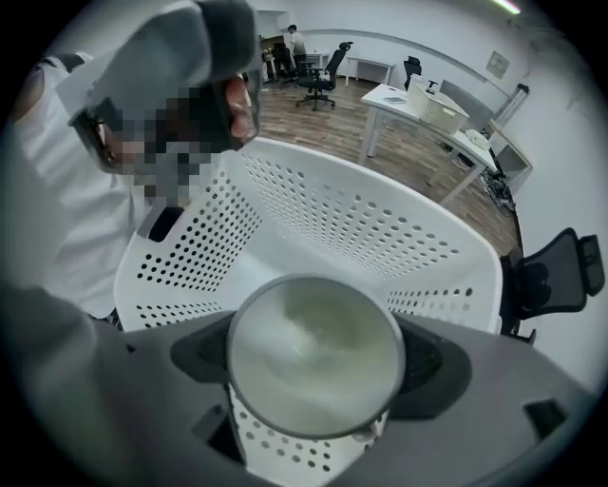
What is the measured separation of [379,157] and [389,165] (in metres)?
0.152

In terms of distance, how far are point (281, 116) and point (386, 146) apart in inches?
65.42

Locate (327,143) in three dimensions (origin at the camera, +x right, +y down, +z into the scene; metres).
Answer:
(0.193, -1.191, 1.510)

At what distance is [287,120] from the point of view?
1.765m

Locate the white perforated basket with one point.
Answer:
(361, 220)

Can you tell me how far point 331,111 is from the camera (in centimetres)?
177.4

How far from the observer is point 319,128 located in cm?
162.3

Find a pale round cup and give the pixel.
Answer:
[313, 333]

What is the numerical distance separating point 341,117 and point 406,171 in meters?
1.285

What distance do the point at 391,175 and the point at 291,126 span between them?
1.507 meters

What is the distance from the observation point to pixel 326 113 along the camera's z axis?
1.761m

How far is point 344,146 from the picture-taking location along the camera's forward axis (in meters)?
1.471

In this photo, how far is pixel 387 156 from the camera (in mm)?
1405

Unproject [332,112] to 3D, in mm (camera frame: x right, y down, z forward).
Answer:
(324, -2016, 1761)

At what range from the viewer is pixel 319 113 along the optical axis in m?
1.771

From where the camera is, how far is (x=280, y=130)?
1.677 meters
